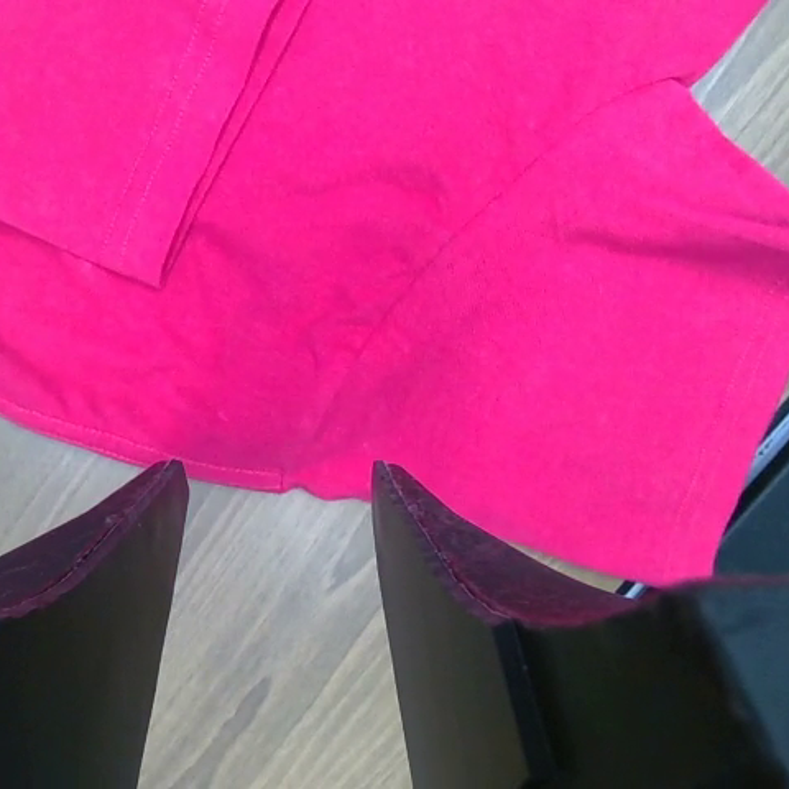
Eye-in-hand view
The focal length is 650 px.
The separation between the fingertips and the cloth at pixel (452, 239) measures 5 in.
